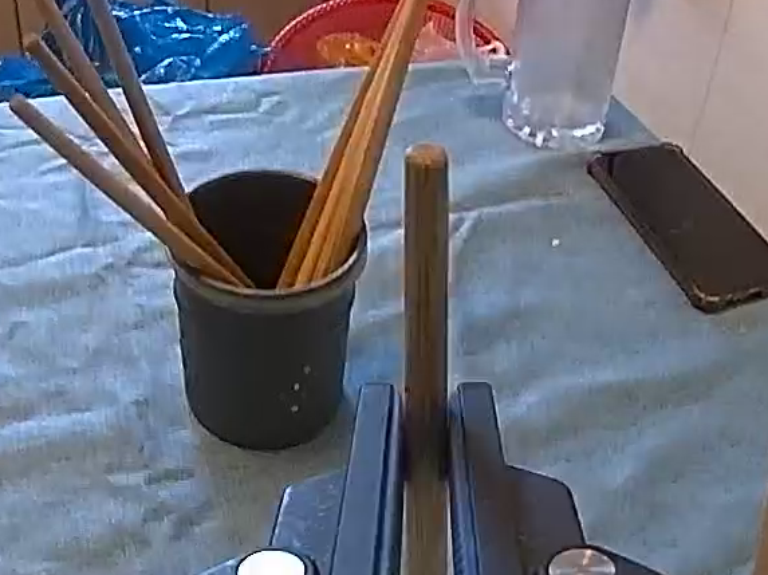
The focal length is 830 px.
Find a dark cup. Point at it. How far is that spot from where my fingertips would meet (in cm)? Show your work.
Where the fingertips would meet: pixel (425, 409), depth ≈ 13.1 cm
Dark cup: pixel (258, 351), depth ≈ 31.9 cm
Forward = object depth − fingertip depth = 31.9 − 13.1 = 18.8 cm
Right of the fingertips ≈ -6.7 cm
Down from the fingertips ≈ 2.8 cm
Total distance = √(forward² + right² + down²) = √(18.8² + (-6.7)² + 2.8²) = 20.2 cm
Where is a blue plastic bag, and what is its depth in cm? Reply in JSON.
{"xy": [176, 42], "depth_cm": 79.6}
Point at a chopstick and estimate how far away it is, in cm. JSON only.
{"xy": [182, 248], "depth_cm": 28.8}
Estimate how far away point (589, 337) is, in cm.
44.2
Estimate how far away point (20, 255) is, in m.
0.443
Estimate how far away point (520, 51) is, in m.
0.594
